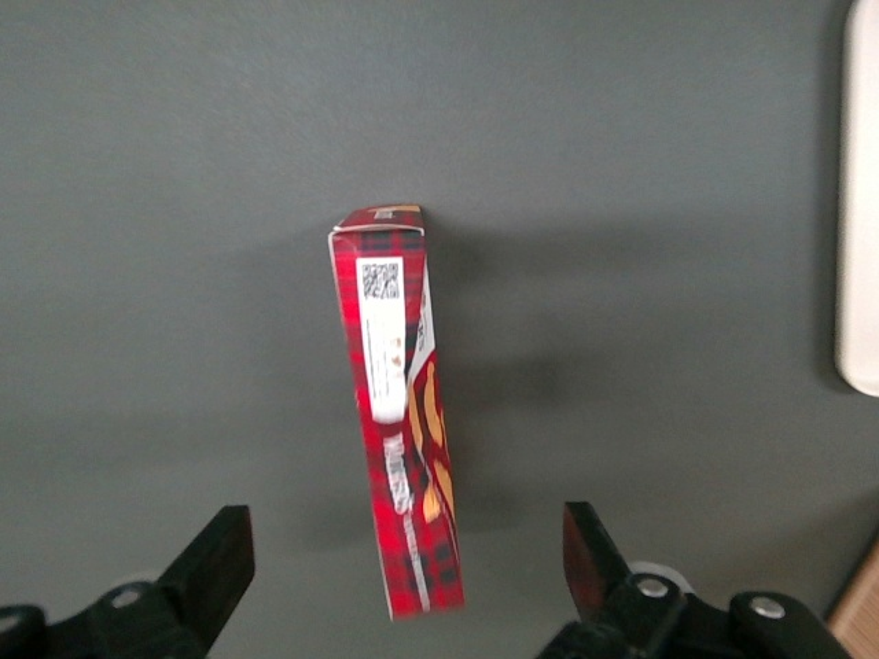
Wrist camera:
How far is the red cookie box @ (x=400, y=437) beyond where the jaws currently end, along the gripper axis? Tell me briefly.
3.3in ahead.

